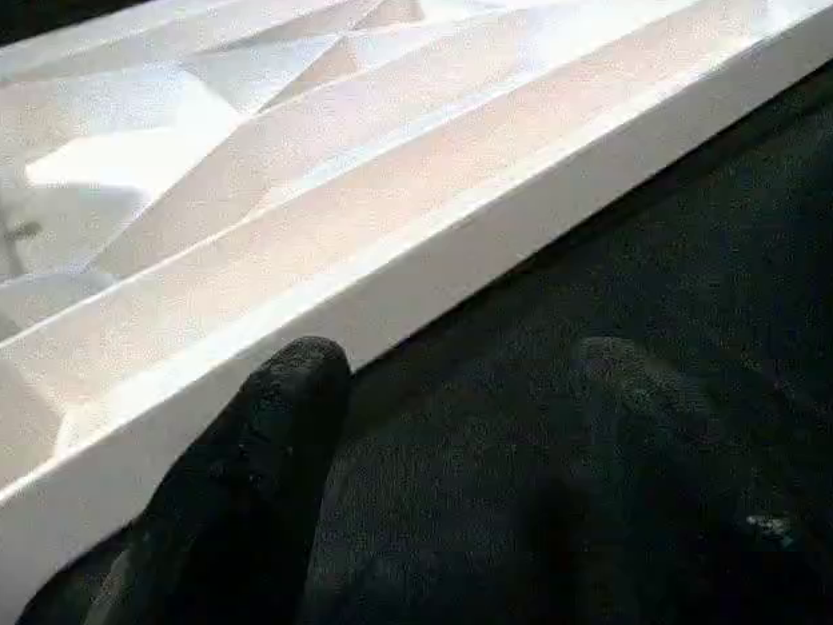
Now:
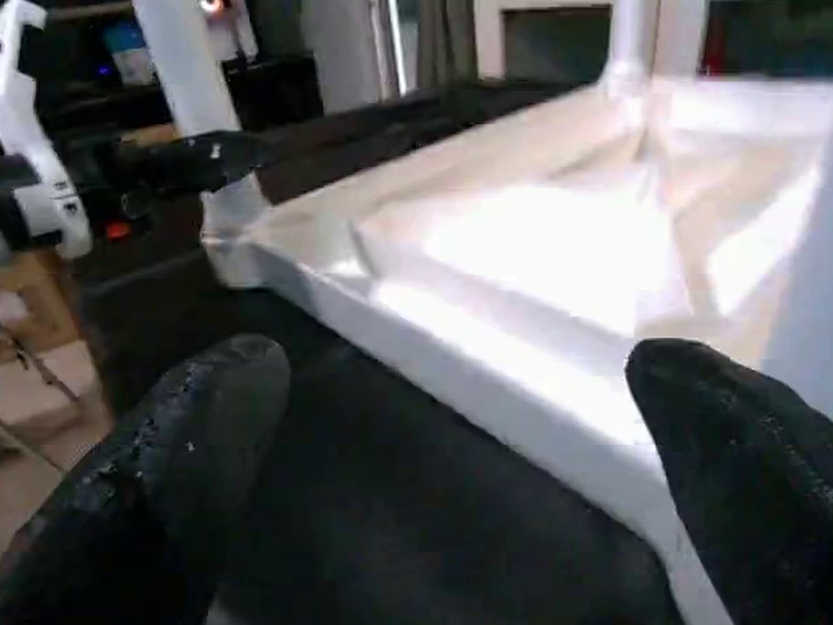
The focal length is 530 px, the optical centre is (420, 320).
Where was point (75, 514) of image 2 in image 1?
on the gripper
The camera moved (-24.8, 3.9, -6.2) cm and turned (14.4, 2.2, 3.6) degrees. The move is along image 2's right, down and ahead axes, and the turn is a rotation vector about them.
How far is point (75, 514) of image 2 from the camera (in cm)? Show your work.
In image 1: it moves with the camera, so can't triangulate
Estimated depth ~ 5.5 cm
